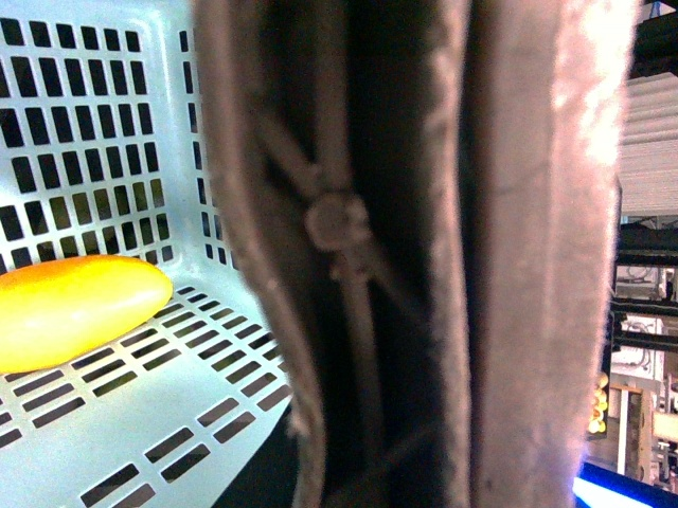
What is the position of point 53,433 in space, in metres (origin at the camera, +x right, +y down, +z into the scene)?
(-0.144, 0.088, 0.212)

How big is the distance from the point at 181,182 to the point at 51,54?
0.108 m

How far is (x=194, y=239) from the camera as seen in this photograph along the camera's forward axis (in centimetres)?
33.6

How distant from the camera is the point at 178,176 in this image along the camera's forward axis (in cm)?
31.5

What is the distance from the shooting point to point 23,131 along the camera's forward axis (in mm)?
238

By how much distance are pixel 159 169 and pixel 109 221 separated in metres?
0.051

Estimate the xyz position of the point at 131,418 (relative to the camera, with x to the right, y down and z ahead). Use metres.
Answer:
(-0.110, 0.084, 0.222)

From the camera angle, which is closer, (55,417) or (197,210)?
(55,417)

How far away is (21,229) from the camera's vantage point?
0.257 meters

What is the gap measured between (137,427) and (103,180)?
16.2cm

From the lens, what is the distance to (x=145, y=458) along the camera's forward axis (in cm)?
20.0

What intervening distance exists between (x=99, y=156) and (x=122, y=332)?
116mm

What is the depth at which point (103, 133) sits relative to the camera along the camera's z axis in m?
0.271

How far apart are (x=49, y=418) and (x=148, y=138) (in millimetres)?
184

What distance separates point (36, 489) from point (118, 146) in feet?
0.661

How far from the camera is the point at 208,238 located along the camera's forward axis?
1.074 ft

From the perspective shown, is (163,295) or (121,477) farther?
(163,295)

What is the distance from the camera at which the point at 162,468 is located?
0.196 m

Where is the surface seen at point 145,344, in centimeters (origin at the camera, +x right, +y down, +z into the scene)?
(-12.6, 5.5, 27.4)

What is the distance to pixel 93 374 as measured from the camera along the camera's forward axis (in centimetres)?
24.9
